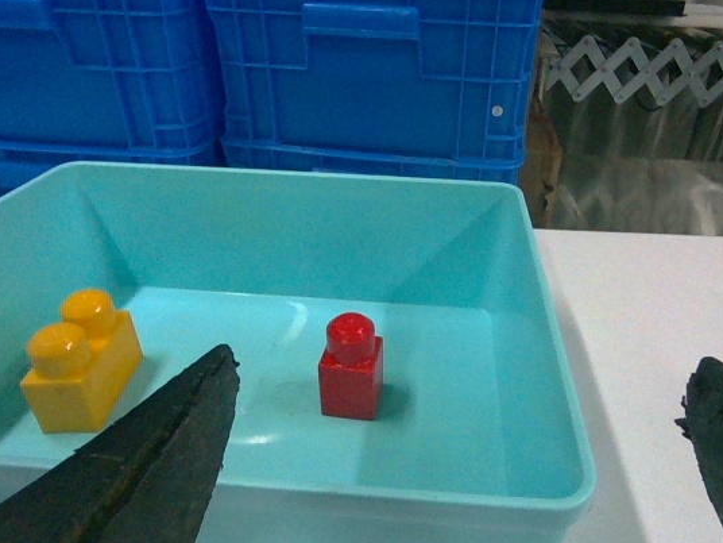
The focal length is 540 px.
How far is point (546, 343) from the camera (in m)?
0.23
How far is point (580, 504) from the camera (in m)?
0.16
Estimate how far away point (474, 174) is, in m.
0.54
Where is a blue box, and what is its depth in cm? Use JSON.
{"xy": [553, 354], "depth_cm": 21.8}
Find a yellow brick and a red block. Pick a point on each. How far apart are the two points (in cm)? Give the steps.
Yellow brick: pixel (81, 359), depth: about 27.5 cm
Red block: pixel (351, 366), depth: about 28.7 cm
Gap across the image: about 13.7 cm
Depth gap = 28.7 - 27.5 = 1.2 cm
Distance = sqrt(gap across the image^2 + depth gap^2) = sqrt(13.7^2 + 1.2^2) = 13.8 cm
